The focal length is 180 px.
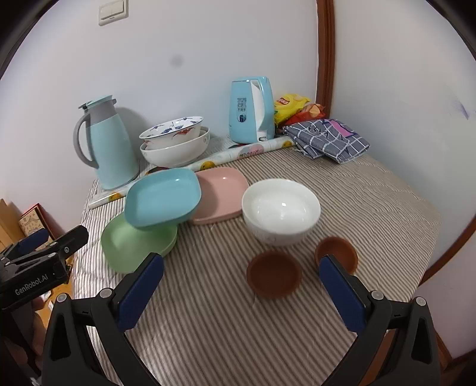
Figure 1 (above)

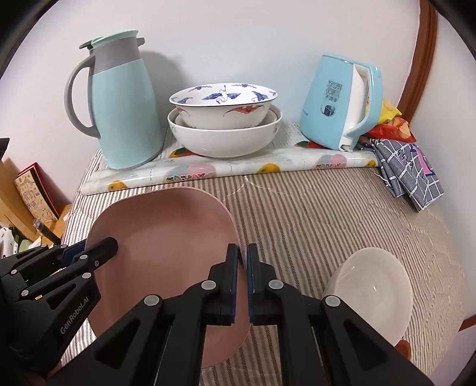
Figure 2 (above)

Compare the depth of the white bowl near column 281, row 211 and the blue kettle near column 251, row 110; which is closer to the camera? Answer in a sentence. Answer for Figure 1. Out of the white bowl near column 281, row 211 and the blue kettle near column 251, row 110, closest to the camera is the white bowl.
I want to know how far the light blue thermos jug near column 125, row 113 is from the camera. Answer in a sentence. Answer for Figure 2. The estimated depth of the light blue thermos jug near column 125, row 113 from the camera is 8.4 inches.
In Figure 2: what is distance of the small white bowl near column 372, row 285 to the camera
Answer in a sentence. The estimated depth of the small white bowl near column 372, row 285 from the camera is 6.7 inches.
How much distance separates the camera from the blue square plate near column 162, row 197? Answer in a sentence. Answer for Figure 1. The range from the camera to the blue square plate near column 162, row 197 is 12.8 inches.
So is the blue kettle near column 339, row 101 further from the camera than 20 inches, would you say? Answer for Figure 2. no
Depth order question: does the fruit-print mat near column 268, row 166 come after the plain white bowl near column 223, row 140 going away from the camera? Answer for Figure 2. yes
